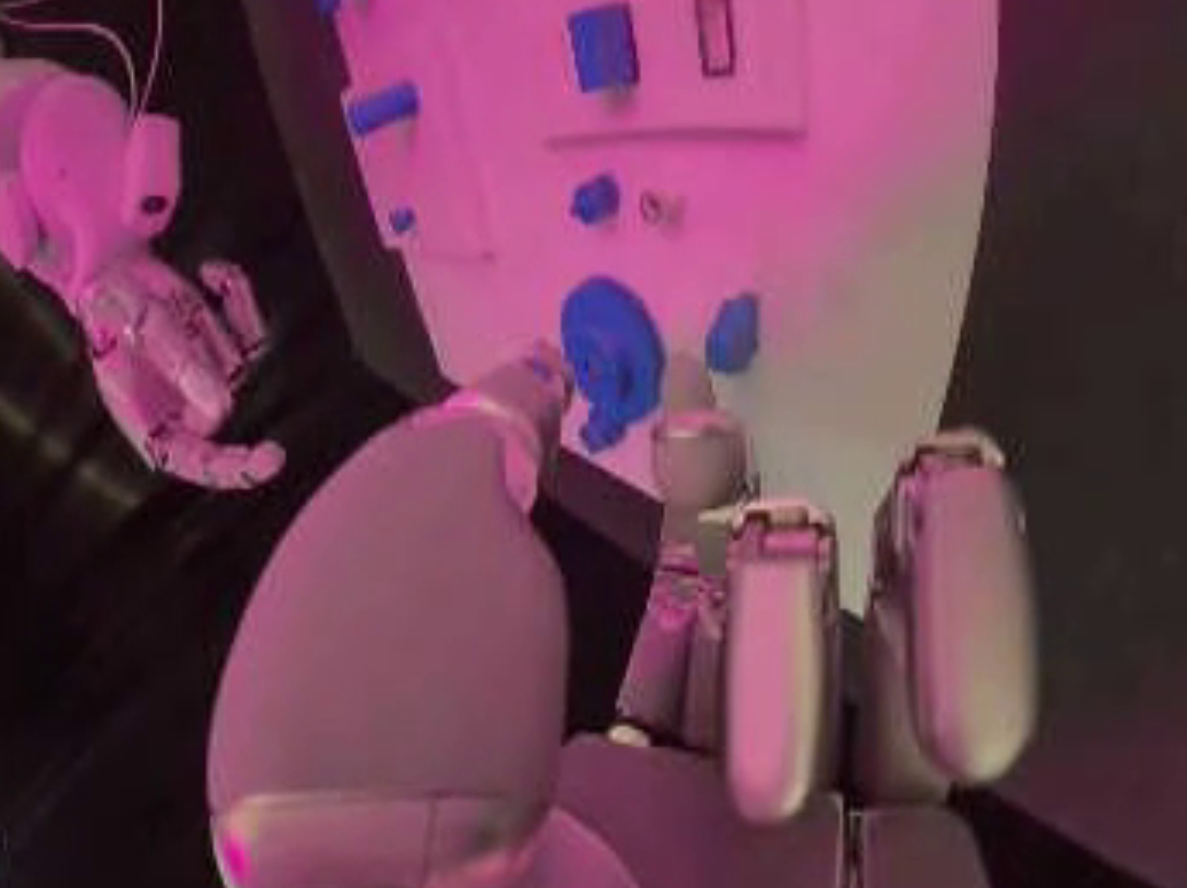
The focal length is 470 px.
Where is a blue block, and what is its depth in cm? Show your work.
Location: (603, 39)
Edge pixels: (598, 9), (609, 88)
Span in pixels = √((609 − 598)² + (88 − 9)²) = 80 px
Real span ≈ 2.3 cm
Depth = focal length × real span ÷ span in pixels = 470 × 2.3 ÷ 80 = 13.5 cm
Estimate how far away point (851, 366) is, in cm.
16.2
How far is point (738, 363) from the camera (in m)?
0.175
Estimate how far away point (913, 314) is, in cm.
13.6
